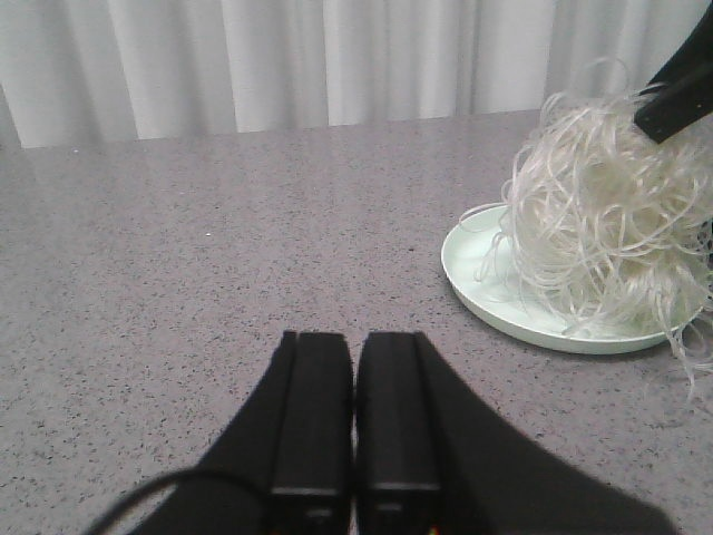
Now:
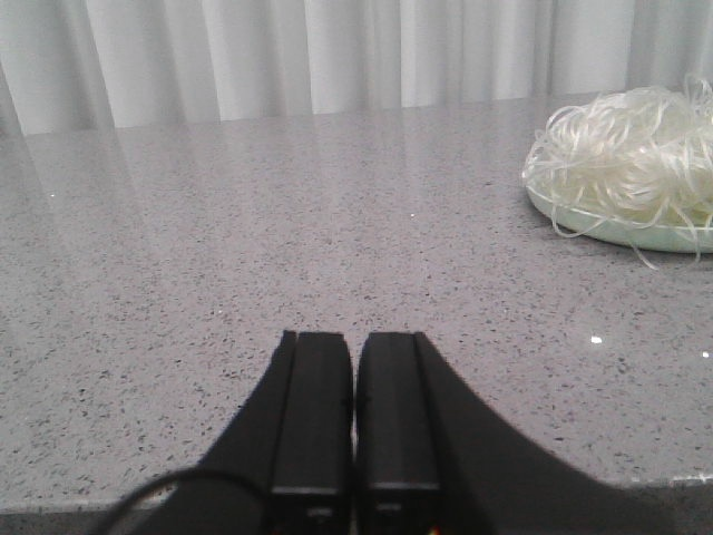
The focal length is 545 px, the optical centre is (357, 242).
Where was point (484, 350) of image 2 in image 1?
hidden
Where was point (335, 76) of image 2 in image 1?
[260, 93]
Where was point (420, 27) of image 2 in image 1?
[345, 46]
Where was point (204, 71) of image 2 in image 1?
[117, 87]
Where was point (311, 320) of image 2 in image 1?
hidden
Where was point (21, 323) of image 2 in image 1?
out of view
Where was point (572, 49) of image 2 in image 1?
[493, 68]
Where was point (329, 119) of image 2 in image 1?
[254, 141]
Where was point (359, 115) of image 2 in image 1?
[285, 135]
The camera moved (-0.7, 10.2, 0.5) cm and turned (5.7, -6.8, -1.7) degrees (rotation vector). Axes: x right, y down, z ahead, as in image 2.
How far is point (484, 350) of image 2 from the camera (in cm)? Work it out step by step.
Same point in image 1: hidden, so can't triangulate
Depth: about 25.1 cm
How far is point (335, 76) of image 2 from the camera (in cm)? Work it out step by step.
Same point in image 1: (260, 93)
Lens distortion: small
Without the rotation = (260, 93) rotated by (-5.7, 6.8, 1.7) degrees = (331, 150)
Disparity in y = 150 - 76 = 74 px
Pixels from centre = 150 - 242 = -92 px
Depth = (focal length * move down - pixels from centre * move ahead) / disparity = (545 * 10.2 - (-92) * 0.5) / 74 = (5559 - (-46)) / 74 = 5605 / 74 = 75.7 cm
